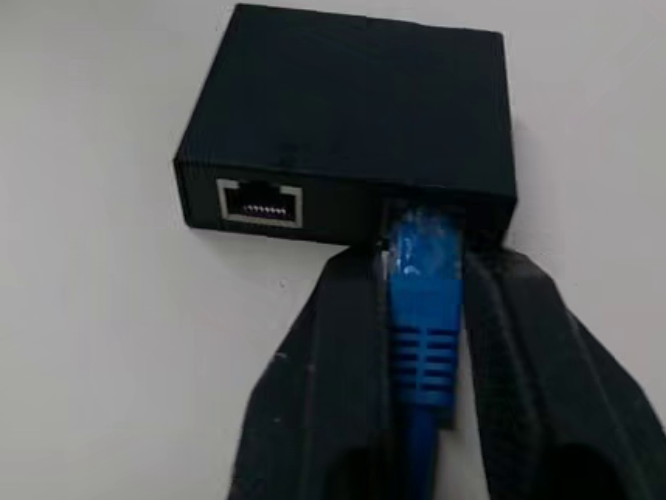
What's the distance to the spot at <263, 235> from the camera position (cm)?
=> 11 centimeters.
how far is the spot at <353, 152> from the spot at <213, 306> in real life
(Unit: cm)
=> 4 centimeters.
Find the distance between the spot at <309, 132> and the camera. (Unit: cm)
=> 10 centimeters.
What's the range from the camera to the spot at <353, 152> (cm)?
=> 10 centimeters.
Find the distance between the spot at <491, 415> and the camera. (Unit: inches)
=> 3 inches.
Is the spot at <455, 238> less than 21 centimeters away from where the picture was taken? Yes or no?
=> Yes.
